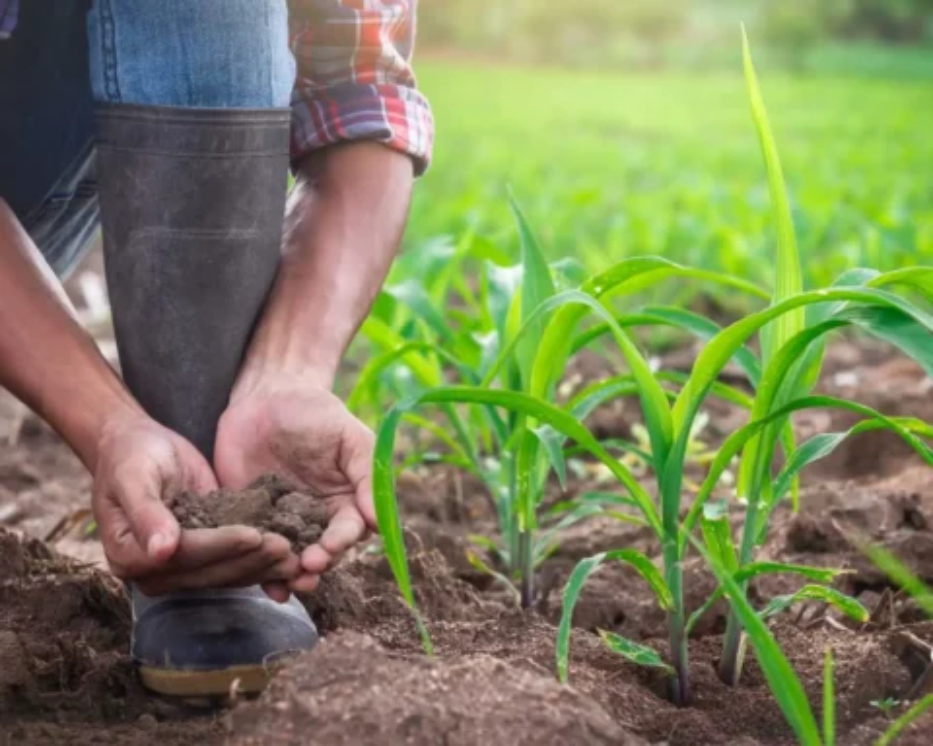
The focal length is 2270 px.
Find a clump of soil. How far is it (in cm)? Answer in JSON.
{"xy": [257, 511], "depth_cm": 134.8}
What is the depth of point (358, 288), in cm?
155.2
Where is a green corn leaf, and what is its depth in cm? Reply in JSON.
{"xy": [782, 222], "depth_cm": 133.5}
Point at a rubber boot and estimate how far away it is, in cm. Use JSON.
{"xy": [197, 339], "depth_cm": 146.3}
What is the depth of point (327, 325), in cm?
150.5
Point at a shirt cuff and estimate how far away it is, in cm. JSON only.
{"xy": [364, 119], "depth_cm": 158.7}
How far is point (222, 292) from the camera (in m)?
1.47
